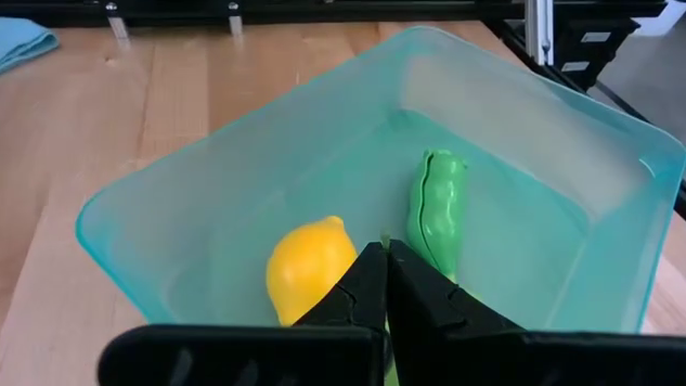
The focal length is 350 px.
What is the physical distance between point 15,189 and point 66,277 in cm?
7.8

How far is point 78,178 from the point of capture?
0.728 feet

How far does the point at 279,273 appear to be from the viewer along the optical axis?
0.158m

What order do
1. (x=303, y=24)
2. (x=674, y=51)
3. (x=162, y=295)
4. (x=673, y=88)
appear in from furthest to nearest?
(x=674, y=51)
(x=673, y=88)
(x=303, y=24)
(x=162, y=295)

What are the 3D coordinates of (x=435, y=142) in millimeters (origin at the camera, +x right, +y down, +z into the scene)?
(73, -40, 279)

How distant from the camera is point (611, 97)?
6.160ft

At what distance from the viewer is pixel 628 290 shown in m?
0.157

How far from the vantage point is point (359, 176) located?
248 millimetres

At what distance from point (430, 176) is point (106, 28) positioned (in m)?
0.338

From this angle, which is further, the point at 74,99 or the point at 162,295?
the point at 74,99

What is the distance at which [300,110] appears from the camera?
0.201 metres

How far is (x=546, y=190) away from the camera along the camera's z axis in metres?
0.258

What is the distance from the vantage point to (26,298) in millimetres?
172

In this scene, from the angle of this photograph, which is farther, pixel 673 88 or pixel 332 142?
pixel 673 88

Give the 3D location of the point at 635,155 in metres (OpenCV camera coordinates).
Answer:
(0.179, -0.023, 0.210)

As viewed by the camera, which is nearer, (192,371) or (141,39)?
(192,371)

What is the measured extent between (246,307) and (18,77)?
0.891ft

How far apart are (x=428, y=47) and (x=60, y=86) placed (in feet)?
0.943

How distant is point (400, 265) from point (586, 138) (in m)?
0.210

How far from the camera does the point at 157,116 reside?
0.875 ft

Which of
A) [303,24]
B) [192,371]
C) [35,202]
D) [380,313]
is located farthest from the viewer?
[303,24]

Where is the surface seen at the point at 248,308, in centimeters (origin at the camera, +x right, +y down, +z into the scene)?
(-4.9, 6.0, 18.1)

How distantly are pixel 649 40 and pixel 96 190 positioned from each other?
329.0 centimetres
